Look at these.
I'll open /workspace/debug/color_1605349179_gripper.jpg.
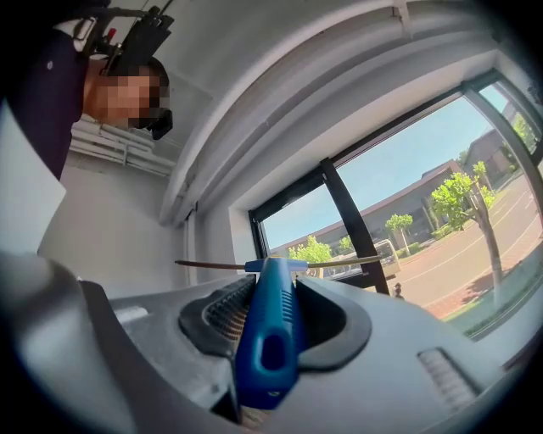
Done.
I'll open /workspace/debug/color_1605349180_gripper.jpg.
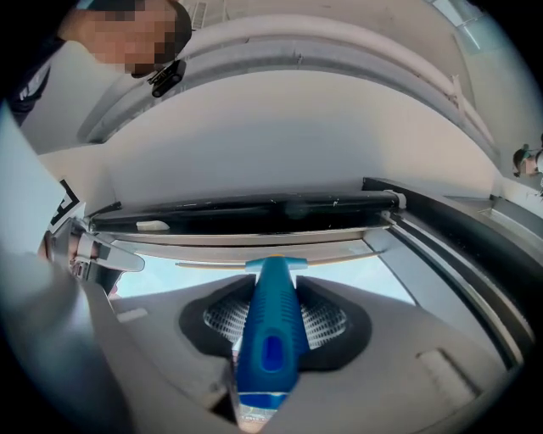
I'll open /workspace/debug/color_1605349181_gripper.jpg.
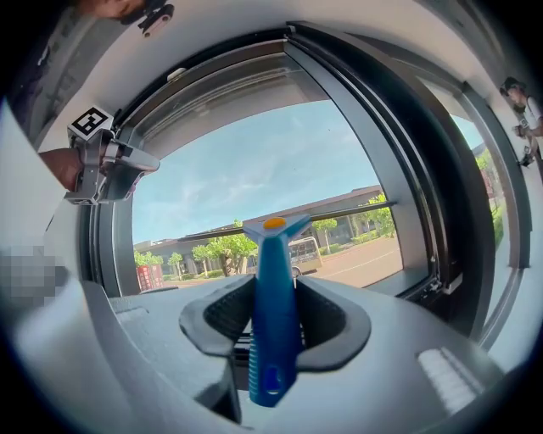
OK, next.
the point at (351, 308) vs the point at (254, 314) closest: the point at (351, 308)
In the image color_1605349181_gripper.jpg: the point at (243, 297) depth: 7.5 cm
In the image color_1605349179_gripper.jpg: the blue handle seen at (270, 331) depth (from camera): 5.2 cm
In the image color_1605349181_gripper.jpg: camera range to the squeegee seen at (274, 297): 8.0 cm
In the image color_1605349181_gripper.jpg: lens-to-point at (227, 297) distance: 6.2 cm
